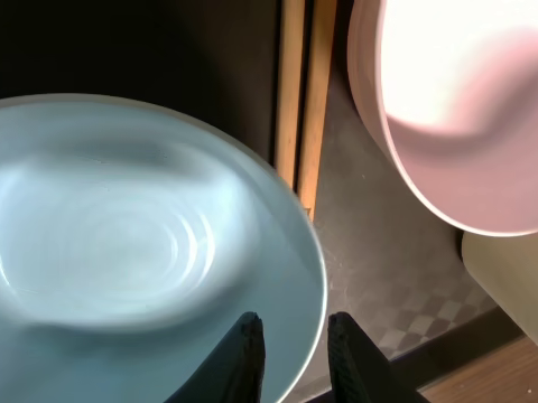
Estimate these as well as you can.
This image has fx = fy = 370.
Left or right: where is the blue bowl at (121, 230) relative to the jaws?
left
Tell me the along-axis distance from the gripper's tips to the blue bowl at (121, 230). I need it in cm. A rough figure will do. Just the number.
4
